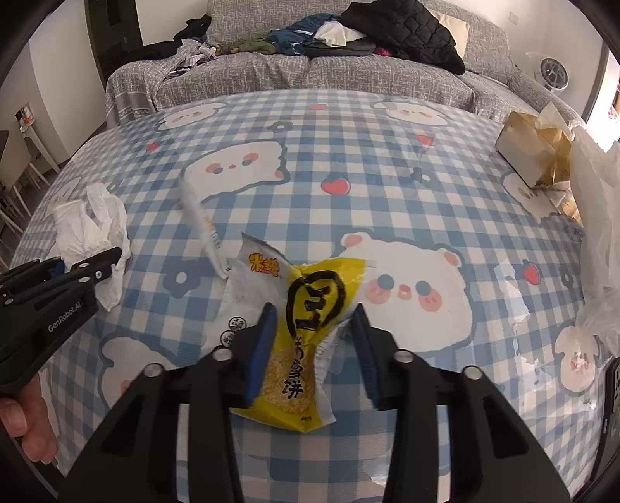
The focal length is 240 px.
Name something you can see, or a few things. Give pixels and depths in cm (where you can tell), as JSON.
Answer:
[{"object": "white plastic bag", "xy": [596, 216]}, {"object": "grey sofa", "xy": [310, 74], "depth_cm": 65.3}, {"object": "blue checked bear tablecloth", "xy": [388, 162], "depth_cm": 20.8}, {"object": "tan tissue box", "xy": [531, 155]}, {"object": "torn wrapper strip", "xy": [202, 228], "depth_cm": 16.5}]

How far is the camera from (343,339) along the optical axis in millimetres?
124

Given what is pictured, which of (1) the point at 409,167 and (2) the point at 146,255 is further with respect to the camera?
(1) the point at 409,167

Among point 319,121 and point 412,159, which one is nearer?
point 412,159

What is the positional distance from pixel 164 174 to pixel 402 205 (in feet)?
0.765

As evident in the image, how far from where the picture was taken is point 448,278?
144 millimetres

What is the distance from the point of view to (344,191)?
18.4cm

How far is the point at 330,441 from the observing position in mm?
93

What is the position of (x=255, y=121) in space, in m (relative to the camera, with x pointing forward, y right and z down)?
(0.254, -0.074, -0.159)

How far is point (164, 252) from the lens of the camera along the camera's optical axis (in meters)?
0.153

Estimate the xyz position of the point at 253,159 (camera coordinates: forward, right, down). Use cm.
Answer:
(20.9, -6.0, -8.8)

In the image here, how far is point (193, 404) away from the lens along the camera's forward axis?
0.049 m

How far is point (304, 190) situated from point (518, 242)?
0.201m

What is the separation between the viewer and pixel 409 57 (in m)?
0.721

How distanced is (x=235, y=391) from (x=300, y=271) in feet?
0.226

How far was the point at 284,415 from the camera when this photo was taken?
92mm

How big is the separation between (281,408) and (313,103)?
33.4 cm

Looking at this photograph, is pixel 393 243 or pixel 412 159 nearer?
pixel 393 243
